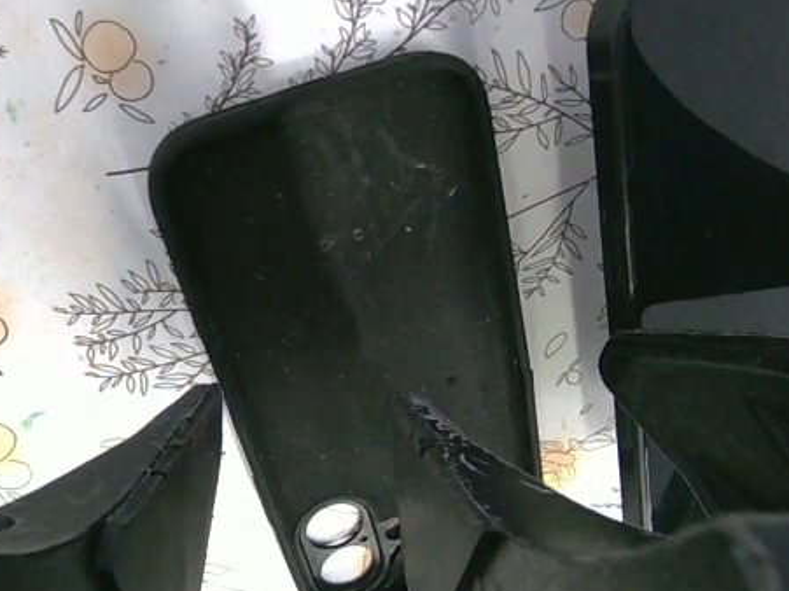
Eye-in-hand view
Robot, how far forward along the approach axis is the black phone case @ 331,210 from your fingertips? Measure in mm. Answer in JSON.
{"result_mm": 37}

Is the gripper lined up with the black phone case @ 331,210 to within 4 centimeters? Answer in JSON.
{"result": true}

